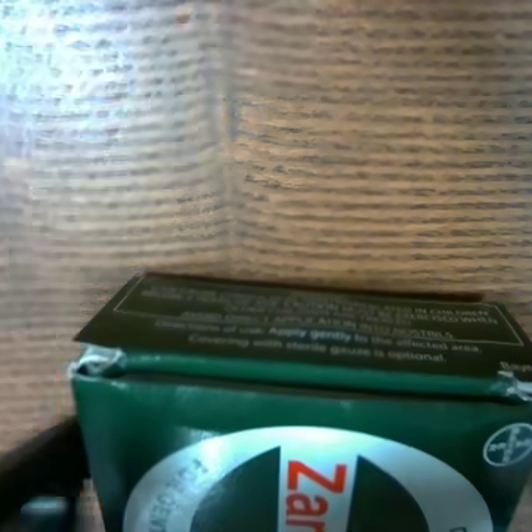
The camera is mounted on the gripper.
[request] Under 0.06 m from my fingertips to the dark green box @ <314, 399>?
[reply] yes
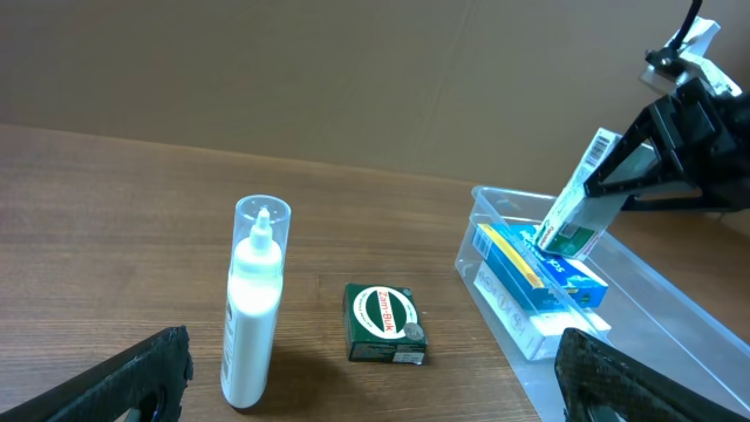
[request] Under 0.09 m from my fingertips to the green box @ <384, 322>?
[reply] no
